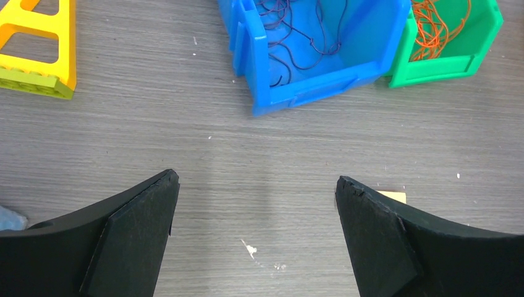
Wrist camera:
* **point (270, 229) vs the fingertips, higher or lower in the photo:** Lower
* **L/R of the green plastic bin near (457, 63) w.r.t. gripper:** Right
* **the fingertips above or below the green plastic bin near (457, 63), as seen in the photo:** Below
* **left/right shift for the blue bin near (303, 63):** Right: 0.055 m
